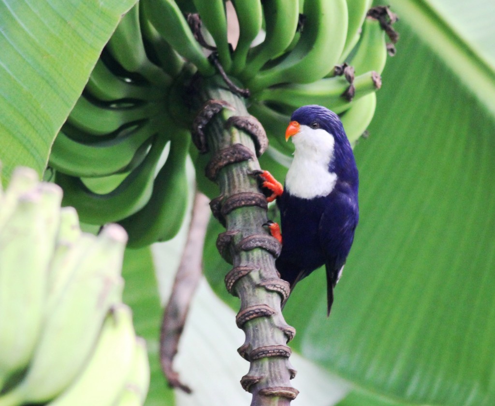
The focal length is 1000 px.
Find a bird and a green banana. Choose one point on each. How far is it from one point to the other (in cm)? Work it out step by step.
Bird: at (316, 198), depth ≈ 85.8 cm
Green banana: at (75, 317), depth ≈ 49.6 cm
Offset in the image plane ≈ 15.7 cm
Depth offset = 85.8 - 49.6 = 36.2 cm
Straight-line distance = √(offset in the image plane² + depth offset²) = √(15.7² + 36.2²) = 39.5 cm
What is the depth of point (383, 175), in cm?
105.8
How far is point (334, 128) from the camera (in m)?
0.825
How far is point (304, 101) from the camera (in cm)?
82.5
